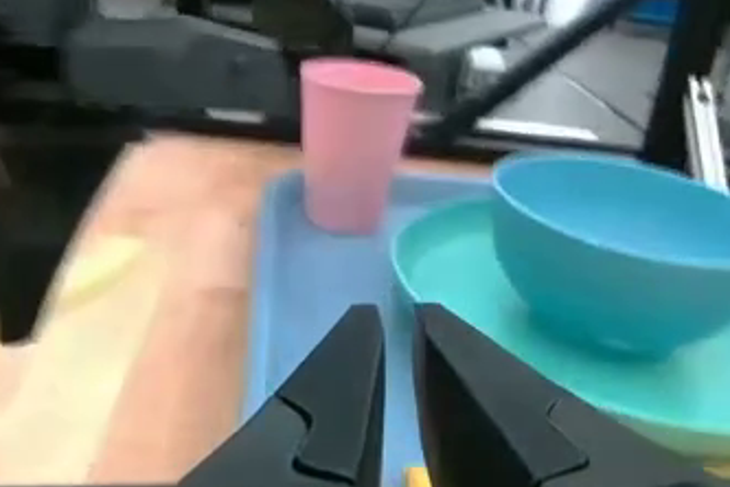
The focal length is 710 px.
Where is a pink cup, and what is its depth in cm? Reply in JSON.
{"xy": [358, 93], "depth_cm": 45.5}
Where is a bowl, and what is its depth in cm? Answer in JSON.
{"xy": [628, 229], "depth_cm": 44.7}
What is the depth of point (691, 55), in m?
0.66
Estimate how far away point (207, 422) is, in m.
0.31
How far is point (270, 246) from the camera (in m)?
0.43
